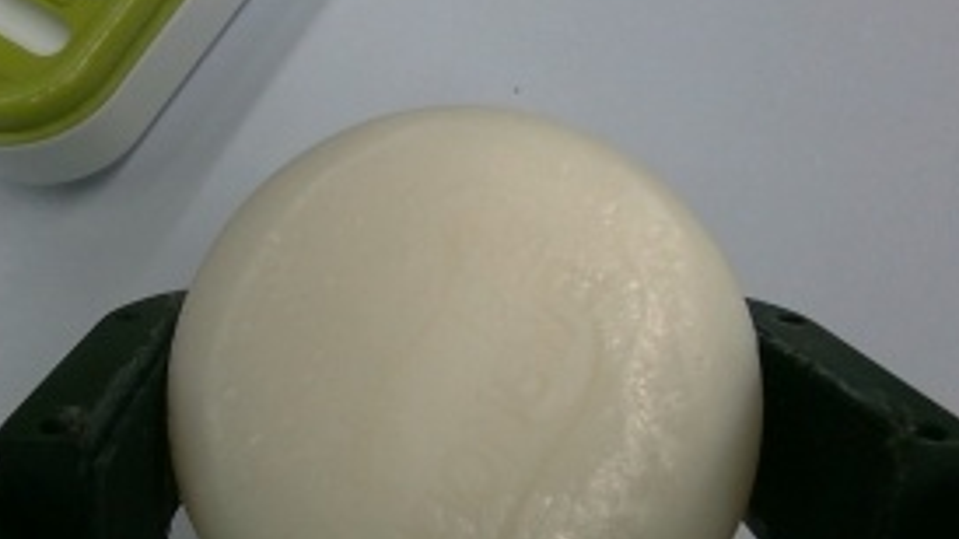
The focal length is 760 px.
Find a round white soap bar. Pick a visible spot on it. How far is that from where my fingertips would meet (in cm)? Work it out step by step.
Where the fingertips would meet: at (446, 344), depth: about 11.4 cm
Round white soap bar: at (467, 390), depth: about 7.4 cm
Ahead = object depth - fingertip depth = 7.4 - 11.4 = -4.0 cm
Right of the fingertips: about -0.1 cm
Down from the fingertips: about 0.2 cm
Straight-line distance = sqrt(ahead^2 + right^2 + down^2) = sqrt((-4.0)^2 + (-0.1)^2 + 0.2^2) = 4.0 cm
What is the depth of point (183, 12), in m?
0.144
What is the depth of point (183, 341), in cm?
8.0
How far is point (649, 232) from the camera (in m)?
0.079
